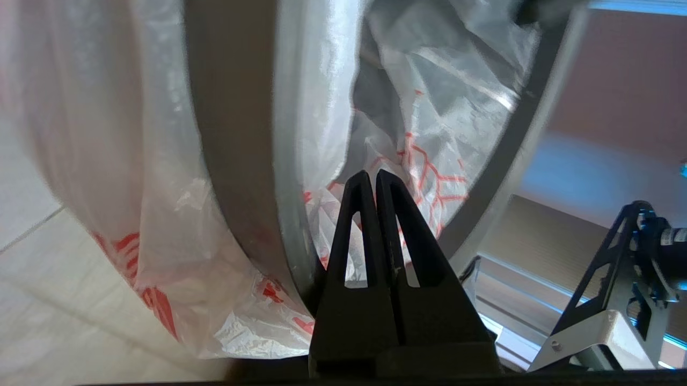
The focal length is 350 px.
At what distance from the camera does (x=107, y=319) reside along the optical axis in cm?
35.2

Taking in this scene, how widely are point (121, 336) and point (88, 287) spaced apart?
8.4 centimetres

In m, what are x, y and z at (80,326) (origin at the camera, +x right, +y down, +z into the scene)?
(-0.253, 0.125, 0.333)

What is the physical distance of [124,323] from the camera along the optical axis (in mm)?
368

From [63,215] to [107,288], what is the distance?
92mm

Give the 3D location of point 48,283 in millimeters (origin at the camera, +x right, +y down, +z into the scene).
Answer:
(-251, 74, 294)

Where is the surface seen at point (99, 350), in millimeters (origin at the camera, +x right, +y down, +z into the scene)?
(-255, 160, 361)

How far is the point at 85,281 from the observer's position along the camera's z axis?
1.037ft

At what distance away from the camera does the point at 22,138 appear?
0.239 metres

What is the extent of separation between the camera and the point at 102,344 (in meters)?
0.361

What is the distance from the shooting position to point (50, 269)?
29.0 centimetres

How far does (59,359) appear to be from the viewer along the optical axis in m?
0.333

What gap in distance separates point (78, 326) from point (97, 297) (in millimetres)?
33

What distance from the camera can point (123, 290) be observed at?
350 millimetres

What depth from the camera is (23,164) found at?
24.7 centimetres

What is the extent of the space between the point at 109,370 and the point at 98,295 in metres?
0.114
